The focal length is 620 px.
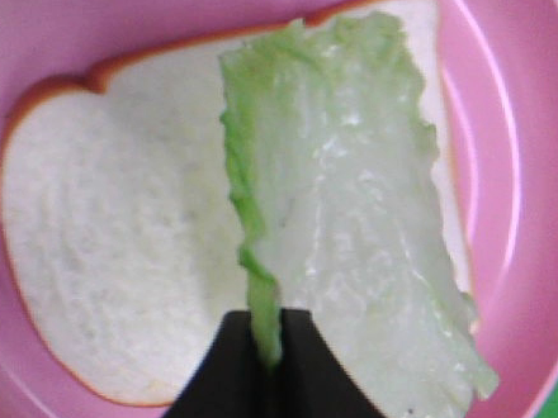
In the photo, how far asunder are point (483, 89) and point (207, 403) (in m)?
0.151

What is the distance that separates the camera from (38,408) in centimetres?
17.4

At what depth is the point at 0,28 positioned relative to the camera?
153 mm

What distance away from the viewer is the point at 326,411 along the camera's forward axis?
0.083m

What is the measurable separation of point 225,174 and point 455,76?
0.082 metres

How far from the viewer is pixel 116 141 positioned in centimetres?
15.5

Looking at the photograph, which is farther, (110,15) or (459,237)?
(459,237)

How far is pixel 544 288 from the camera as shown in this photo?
8.31 inches

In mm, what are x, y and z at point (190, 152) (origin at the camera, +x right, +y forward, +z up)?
(-23, 160, 15)

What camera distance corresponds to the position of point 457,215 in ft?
0.643

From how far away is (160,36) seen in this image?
171mm

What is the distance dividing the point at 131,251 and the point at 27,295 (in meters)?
0.027

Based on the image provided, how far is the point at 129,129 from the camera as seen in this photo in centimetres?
15.5

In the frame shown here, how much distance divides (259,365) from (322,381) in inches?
0.61

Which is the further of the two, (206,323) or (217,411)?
(206,323)

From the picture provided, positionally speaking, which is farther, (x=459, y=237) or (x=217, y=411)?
(x=459, y=237)

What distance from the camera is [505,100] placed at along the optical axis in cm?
20.2

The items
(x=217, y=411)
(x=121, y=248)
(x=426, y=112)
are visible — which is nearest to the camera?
(x=217, y=411)

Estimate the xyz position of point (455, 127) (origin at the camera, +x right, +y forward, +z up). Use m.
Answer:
(0.056, 0.201, 0.026)

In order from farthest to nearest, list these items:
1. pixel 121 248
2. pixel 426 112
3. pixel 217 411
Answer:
pixel 426 112 → pixel 121 248 → pixel 217 411

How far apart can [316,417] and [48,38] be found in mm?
125

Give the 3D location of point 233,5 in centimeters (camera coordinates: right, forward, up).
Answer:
(-1.3, 17.5, 5.7)

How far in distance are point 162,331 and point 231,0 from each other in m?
0.093
